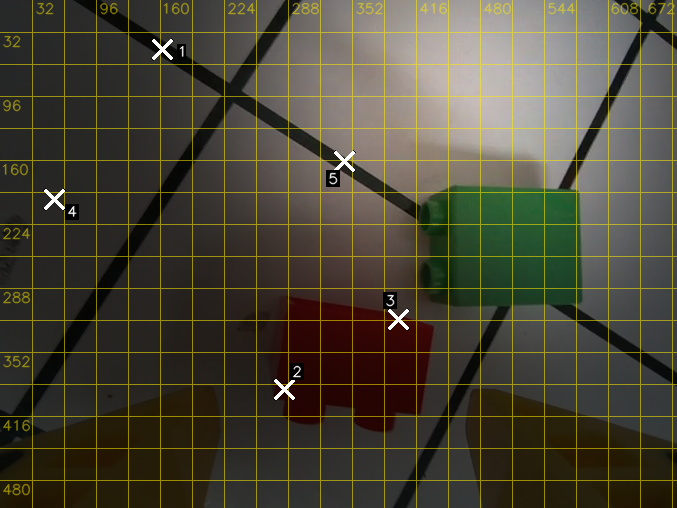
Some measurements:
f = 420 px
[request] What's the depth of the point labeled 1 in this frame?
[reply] Along the camera's viewing axis, the point labeled 1 is 4.4 inches out.
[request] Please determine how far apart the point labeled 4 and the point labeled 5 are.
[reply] Between the point labeled 4 and the point labeled 5, the distance is 3.0 inches.
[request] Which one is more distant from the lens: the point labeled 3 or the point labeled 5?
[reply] Of the two, the point labeled 3 and the point labeled 5, the farther is the point labeled 5.
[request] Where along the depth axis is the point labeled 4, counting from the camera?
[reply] The estimated depth of the point labeled 4 from the camera is 4.1 inches.
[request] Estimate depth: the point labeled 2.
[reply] The point labeled 2 appears at a camera distance of 3.3 inches.
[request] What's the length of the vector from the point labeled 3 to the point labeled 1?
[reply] The point labeled 1 lies at a distance from the point labeled 3 of about 3.7 inches.
